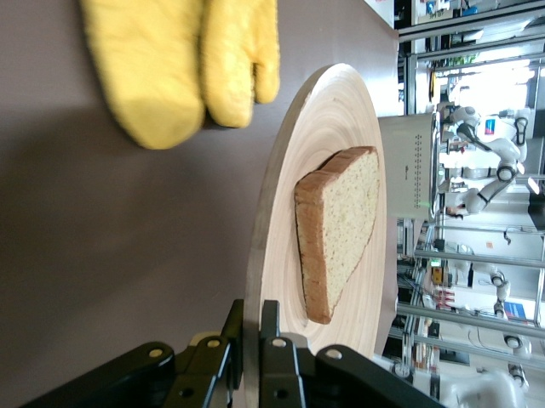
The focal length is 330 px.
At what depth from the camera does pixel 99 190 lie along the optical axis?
0.749ft

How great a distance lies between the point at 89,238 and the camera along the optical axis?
8.80 inches

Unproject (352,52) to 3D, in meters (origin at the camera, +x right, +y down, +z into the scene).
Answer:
(0.179, -0.359, 0.757)

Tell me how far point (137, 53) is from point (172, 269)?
175 millimetres

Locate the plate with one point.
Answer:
[286, 196]

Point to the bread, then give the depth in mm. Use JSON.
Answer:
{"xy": [341, 230], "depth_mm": 233}

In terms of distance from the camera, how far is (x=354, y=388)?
0.315 ft

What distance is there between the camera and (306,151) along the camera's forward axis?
0.21 metres

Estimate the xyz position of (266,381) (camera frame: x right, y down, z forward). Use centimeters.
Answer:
(-0.3, 4.9, 9.2)

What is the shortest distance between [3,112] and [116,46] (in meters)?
0.08

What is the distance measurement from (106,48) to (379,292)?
0.33 metres

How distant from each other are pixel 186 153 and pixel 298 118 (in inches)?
6.46

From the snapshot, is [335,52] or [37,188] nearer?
[37,188]

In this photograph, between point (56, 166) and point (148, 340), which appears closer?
point (56, 166)

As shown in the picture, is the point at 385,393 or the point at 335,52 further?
the point at 335,52

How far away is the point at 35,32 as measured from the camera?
0.624 feet

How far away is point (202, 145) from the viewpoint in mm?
320

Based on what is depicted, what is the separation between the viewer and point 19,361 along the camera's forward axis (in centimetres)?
18.9

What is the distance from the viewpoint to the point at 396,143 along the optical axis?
74.9 cm
